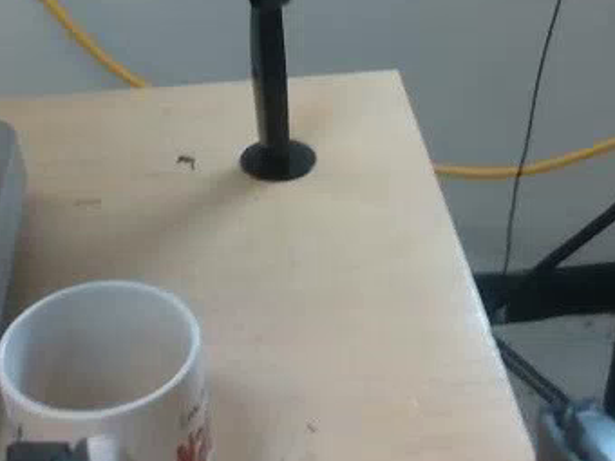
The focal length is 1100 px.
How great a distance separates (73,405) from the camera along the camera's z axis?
1.627 feet

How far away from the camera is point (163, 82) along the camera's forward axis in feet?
4.76

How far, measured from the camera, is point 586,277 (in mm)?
1789

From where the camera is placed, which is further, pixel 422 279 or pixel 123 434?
pixel 422 279

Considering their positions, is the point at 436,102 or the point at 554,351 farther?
the point at 554,351

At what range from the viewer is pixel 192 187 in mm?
705

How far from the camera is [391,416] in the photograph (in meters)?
0.54

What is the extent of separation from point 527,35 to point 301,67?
29.8 cm

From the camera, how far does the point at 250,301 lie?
0.61m

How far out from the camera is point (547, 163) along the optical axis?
1.58 m

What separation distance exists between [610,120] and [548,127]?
8.5 centimetres

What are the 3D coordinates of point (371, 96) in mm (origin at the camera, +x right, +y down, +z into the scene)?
(46, -96, 796)

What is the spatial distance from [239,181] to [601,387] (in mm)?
1140

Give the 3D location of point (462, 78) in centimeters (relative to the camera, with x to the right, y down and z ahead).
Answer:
(20.7, -20.3, 148.8)

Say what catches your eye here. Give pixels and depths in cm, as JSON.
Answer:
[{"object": "mug", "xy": [104, 382], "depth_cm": 50.0}]

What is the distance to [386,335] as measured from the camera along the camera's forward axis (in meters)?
0.59

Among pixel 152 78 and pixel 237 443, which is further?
pixel 152 78

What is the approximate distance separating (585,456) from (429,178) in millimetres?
608
